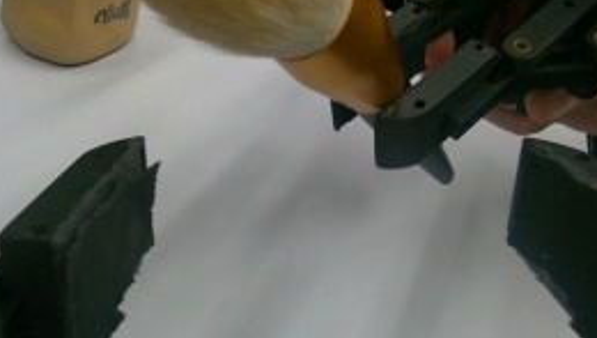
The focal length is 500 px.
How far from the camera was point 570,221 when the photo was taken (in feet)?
0.284

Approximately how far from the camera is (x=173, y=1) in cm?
6.3

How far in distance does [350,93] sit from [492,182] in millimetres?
247

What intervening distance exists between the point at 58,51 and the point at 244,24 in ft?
0.878

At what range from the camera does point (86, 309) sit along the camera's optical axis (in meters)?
0.071

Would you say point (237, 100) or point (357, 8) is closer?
point (357, 8)

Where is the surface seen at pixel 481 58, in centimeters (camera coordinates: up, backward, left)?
(3.1, -14.1, -5.2)

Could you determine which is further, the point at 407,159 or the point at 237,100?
the point at 237,100

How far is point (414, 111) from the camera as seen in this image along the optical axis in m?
0.133

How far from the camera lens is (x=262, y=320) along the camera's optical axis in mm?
217

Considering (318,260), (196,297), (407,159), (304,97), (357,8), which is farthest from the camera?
(304,97)

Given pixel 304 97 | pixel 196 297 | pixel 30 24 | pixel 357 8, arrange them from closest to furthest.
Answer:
pixel 357 8 < pixel 196 297 < pixel 30 24 < pixel 304 97

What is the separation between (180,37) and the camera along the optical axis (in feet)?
1.193

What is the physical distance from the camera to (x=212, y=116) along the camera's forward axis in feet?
1.008

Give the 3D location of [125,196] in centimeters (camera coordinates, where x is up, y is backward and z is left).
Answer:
(-0.4, -8.2, 2.9)

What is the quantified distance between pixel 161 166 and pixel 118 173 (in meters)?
0.189

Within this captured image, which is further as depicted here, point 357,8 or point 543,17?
point 543,17

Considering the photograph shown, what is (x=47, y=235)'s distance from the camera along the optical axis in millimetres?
63

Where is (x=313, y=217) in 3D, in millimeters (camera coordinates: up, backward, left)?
(-25, -268, -8)

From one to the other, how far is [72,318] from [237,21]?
1.79 inches

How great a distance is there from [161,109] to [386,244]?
0.153 meters

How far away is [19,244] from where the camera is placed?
63 millimetres

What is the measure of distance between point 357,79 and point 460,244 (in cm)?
19.8
